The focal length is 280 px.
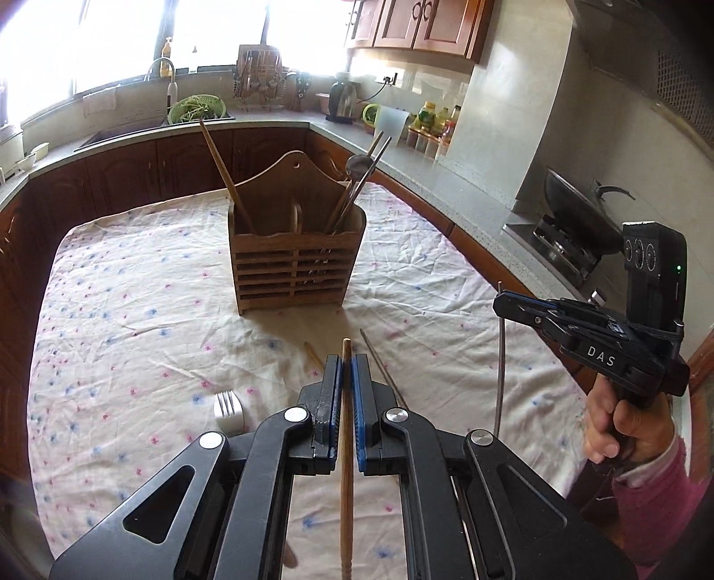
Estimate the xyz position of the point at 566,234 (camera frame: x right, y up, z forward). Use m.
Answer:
(0.615, 0.162, 0.561)

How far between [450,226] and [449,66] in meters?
1.034

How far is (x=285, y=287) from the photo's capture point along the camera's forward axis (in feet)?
1.067

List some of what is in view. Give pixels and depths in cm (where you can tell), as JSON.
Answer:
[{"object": "tablecloth", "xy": [134, 312], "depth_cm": 28.9}, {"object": "fork", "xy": [226, 404], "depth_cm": 24.1}, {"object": "wooden chopstick", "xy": [346, 446]}, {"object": "wooden holder", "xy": [295, 263], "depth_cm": 30.4}]

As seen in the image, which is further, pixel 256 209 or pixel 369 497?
pixel 256 209

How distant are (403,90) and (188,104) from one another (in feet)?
3.888

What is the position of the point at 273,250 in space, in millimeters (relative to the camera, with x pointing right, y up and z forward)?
(-74, 44, 285)

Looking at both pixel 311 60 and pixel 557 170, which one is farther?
pixel 311 60

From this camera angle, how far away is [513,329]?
1.339 ft

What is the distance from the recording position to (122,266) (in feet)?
1.112

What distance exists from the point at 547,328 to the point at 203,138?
4.220ft

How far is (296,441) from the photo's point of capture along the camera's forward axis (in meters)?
0.071

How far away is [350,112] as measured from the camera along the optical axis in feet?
4.008

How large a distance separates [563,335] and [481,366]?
231mm

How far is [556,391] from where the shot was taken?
32.4cm

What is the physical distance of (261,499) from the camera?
0.045 meters

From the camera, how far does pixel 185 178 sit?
1024 millimetres
